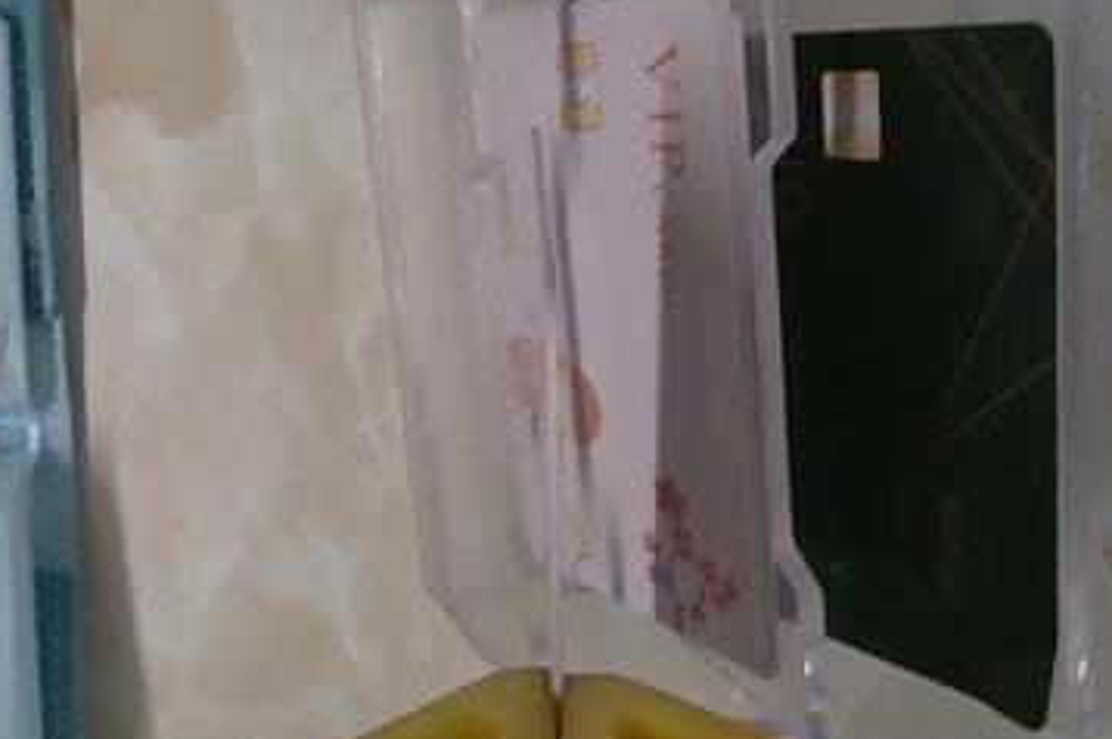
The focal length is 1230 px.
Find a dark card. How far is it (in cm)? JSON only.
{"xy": [917, 218], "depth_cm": 14.6}
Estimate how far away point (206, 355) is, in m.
0.20
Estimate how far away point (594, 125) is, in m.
0.16
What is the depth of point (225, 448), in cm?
19.9
